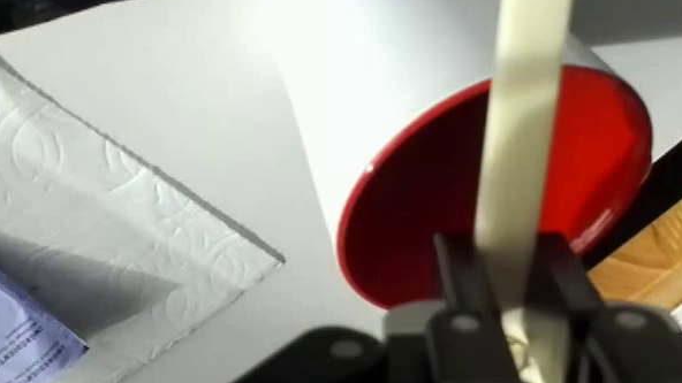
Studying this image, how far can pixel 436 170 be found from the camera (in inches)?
10.13

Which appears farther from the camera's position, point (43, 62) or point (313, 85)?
point (43, 62)

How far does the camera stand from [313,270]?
383mm

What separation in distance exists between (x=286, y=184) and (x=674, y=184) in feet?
0.683

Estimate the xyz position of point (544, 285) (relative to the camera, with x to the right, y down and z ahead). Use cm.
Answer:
(3.7, 1.7, 15.3)

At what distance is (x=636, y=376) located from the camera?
110mm

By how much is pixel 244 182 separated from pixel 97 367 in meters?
0.118

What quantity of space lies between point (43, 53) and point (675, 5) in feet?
0.802

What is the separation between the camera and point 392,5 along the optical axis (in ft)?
0.720

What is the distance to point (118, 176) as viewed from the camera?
30.9cm

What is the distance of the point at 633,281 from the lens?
17.23 inches

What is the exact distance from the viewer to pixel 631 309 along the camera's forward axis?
0.429 ft

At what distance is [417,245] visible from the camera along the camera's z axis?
247mm

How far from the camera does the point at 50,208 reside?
310mm

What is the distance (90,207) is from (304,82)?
0.122 meters

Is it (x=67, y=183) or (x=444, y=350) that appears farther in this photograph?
(x=67, y=183)

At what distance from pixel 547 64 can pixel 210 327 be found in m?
0.271

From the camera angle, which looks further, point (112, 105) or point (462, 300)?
point (112, 105)

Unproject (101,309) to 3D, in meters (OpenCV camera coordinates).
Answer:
(-0.100, 0.050, 0.355)

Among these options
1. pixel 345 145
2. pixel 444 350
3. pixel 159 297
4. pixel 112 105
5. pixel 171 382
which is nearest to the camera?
pixel 444 350

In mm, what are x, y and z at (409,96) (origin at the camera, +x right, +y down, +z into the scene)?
(16, -22, 192)

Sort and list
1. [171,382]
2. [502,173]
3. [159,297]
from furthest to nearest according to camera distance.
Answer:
[171,382] > [159,297] > [502,173]

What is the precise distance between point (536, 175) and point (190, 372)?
0.284m
